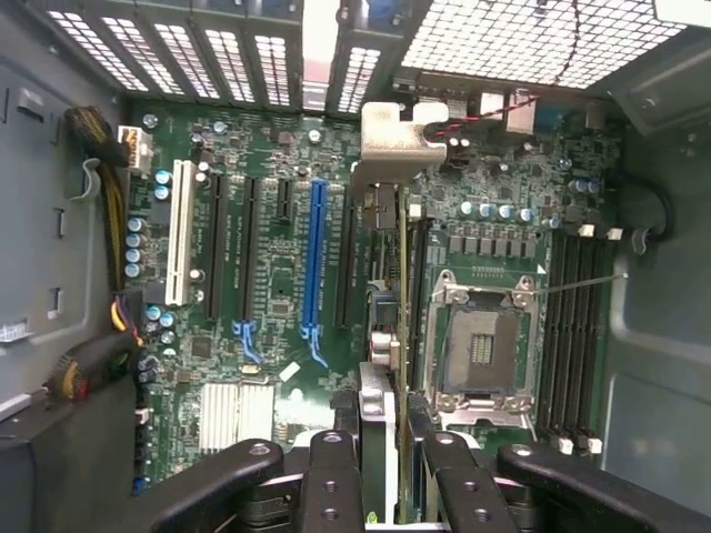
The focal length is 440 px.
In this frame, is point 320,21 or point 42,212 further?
point 42,212

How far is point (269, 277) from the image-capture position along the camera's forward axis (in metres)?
0.275

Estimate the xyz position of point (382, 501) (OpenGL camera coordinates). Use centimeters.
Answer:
(0.8, -6.5, -12.3)

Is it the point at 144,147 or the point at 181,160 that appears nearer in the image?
the point at 144,147

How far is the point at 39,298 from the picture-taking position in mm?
196

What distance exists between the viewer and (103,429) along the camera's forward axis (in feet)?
0.693

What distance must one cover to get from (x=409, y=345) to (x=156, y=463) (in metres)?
0.176

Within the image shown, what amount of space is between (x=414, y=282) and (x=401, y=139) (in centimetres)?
17.3

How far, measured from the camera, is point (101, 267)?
0.825 ft

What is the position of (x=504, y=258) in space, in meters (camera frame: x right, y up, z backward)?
(0.101, 0.009, -0.293)

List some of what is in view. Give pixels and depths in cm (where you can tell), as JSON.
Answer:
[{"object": "gpu", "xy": [383, 333]}, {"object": "processor socket", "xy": [486, 345], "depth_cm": 29.2}]

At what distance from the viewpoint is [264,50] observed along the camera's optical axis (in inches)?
7.52

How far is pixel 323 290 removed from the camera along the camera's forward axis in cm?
27.9

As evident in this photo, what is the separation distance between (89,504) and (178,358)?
9.0 cm

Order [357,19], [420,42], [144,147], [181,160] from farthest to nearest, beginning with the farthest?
1. [181,160]
2. [144,147]
3. [420,42]
4. [357,19]

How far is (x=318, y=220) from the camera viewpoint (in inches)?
10.58

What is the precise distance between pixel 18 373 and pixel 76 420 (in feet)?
0.100

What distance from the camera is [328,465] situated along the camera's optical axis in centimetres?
9.2
